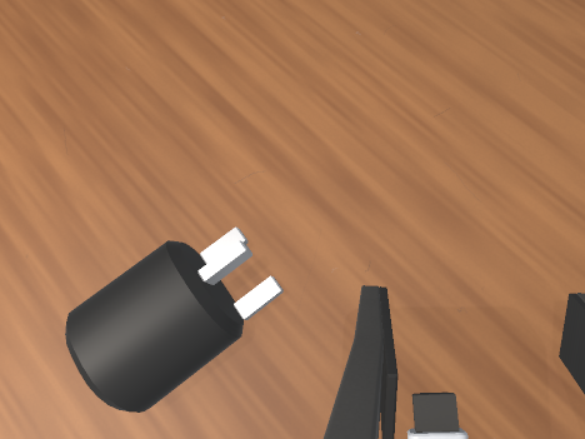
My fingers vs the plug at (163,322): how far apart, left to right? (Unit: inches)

4 in to the left.

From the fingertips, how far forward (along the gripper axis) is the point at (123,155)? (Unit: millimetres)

Approx. 58 mm.

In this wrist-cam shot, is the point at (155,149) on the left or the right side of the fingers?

Left.

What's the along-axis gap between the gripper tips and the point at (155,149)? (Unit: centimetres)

Approx. 6 cm.

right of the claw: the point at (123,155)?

Nope.

